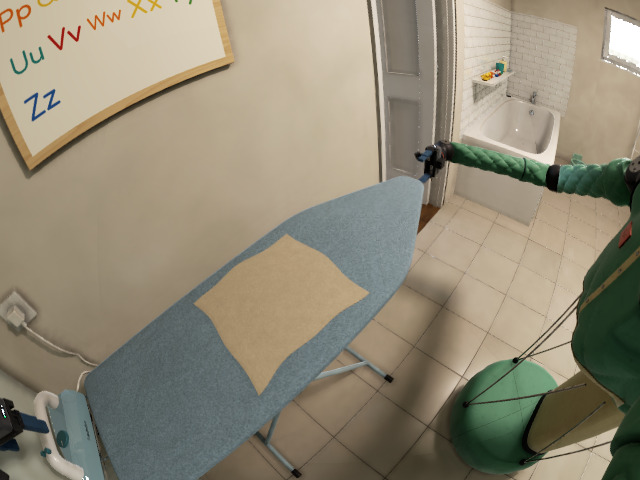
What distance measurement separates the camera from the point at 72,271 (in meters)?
0.469

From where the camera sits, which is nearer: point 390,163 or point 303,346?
point 303,346

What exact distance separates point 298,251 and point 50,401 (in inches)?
28.51

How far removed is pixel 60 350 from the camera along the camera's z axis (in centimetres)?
46.2

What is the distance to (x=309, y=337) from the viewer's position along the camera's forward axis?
0.524 metres

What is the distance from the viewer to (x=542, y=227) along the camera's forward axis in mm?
1756

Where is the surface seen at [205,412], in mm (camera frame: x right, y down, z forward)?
(-211, 318, 428)

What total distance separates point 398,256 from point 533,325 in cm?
127.9

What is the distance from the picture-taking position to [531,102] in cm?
239.1

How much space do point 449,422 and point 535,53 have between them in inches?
138.54

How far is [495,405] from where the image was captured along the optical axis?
0.849 meters

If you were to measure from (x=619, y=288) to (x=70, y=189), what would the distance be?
106.2 centimetres

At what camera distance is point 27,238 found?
1.191 feet

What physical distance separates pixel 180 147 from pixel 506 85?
353.4 cm

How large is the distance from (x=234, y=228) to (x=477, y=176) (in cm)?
190.6

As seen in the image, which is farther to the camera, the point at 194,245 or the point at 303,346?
the point at 194,245

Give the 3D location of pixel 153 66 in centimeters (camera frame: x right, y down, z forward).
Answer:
(-33.2, -34.6, 42.4)

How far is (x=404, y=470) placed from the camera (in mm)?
896

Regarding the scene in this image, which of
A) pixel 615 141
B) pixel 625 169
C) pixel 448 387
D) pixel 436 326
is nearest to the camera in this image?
pixel 625 169

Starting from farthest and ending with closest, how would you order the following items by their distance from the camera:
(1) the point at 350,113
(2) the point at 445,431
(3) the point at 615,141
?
(3) the point at 615,141
(2) the point at 445,431
(1) the point at 350,113

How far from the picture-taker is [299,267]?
2.168ft

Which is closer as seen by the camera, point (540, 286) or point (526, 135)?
point (540, 286)

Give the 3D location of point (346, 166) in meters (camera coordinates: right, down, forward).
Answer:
(0.098, -0.273, 1.029)
